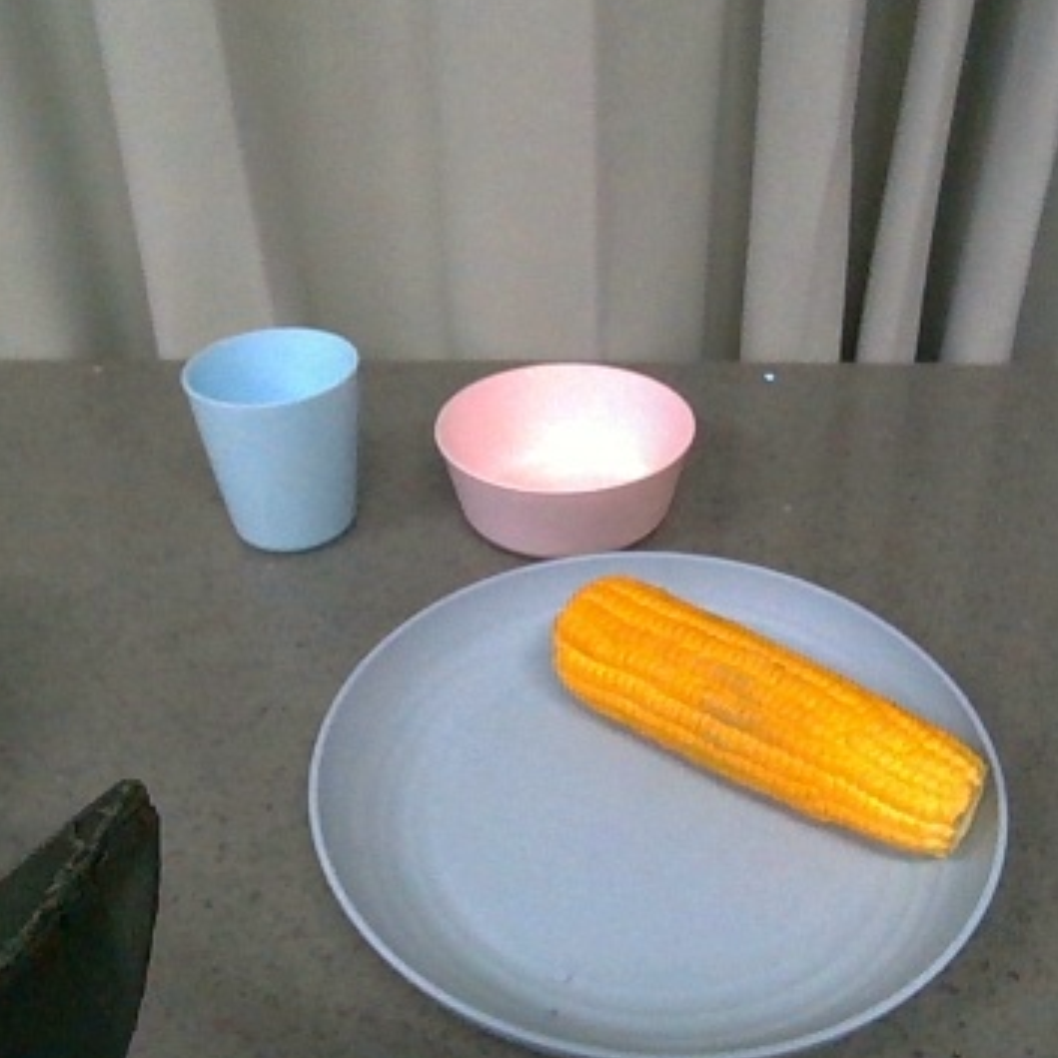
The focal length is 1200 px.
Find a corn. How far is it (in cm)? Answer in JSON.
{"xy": [678, 675], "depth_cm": 40.5}
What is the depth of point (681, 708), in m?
0.404
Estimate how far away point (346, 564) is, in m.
0.547
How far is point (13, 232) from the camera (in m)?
0.691
